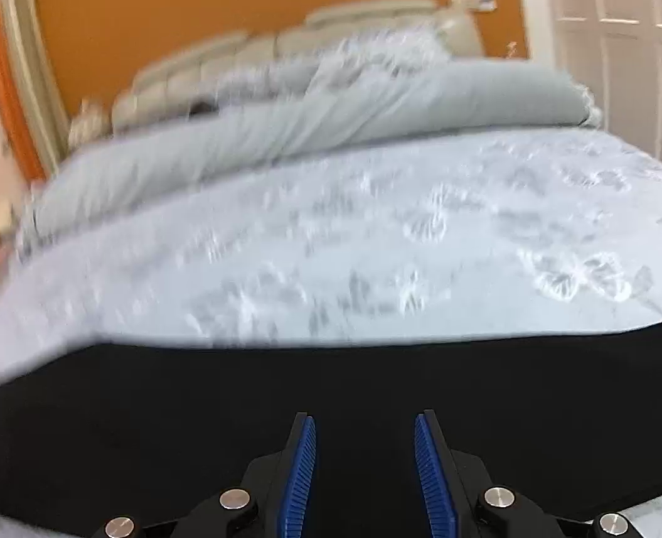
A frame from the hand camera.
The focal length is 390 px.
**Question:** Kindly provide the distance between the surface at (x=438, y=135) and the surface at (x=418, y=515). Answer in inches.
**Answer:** 31.9 inches.

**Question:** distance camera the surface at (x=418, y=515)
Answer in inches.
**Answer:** 7.0 inches.

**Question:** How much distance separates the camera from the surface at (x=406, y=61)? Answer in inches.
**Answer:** 48.2 inches.

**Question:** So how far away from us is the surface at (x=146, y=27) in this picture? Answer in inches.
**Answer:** 66.8 inches.

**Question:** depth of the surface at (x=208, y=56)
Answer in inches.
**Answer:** 65.0 inches.

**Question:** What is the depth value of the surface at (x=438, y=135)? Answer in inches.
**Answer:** 32.7 inches.

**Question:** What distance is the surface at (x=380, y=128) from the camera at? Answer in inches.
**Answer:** 32.7 inches.

